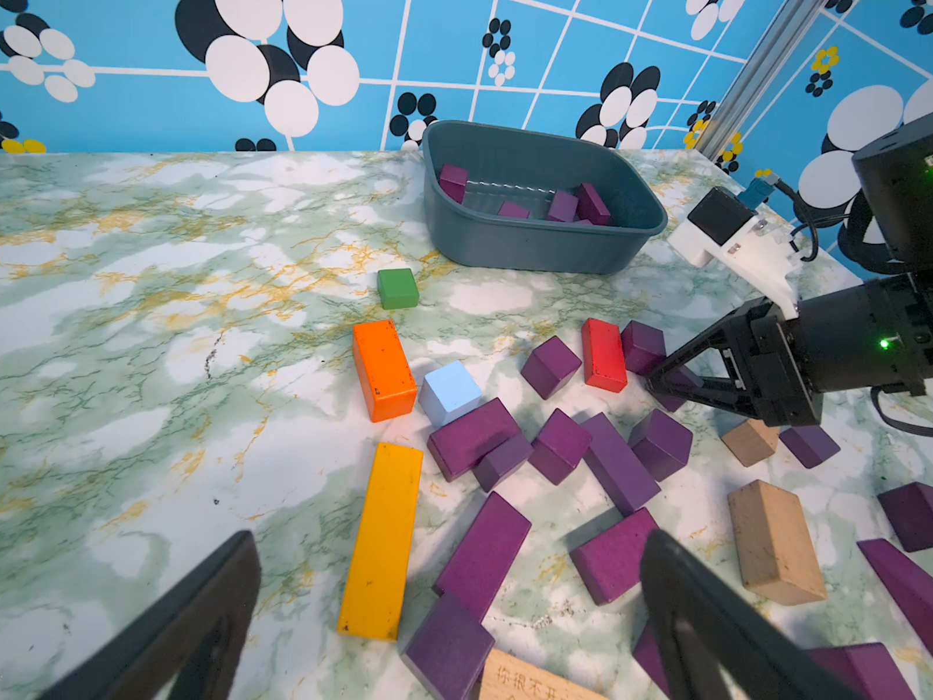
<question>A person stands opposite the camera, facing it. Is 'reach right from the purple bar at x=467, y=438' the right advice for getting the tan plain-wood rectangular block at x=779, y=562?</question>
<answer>no</answer>
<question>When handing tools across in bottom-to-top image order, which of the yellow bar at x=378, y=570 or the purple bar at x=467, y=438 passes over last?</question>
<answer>the purple bar</answer>
